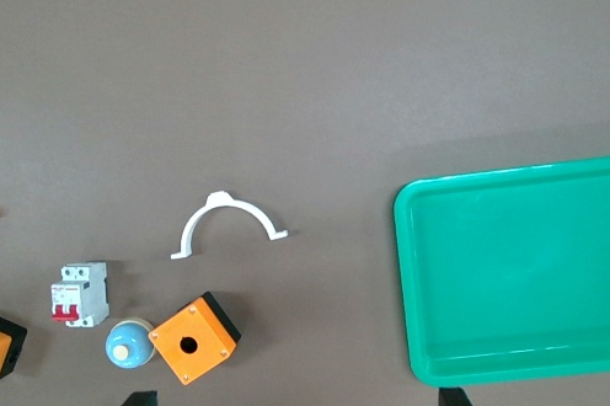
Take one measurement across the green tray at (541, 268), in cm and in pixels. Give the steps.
Actual span ≈ 26.3 cm
Edges: (532, 166), (554, 375)
Apparent span = √((554 - 532)² + (375 - 166)²) = 210 px
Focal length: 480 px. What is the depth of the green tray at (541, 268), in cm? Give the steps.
Distance from the camera = focal length × actual span / apparent span = 480 × 26.3 / 210 = 60.1 cm
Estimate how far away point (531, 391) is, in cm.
62.2
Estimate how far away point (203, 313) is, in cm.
56.9
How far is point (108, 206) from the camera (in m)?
0.617
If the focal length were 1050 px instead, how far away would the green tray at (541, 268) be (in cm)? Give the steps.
Distance from the camera = focal length × actual span / apparent span = 1050 × 26.3 / 210 = 131.5 cm
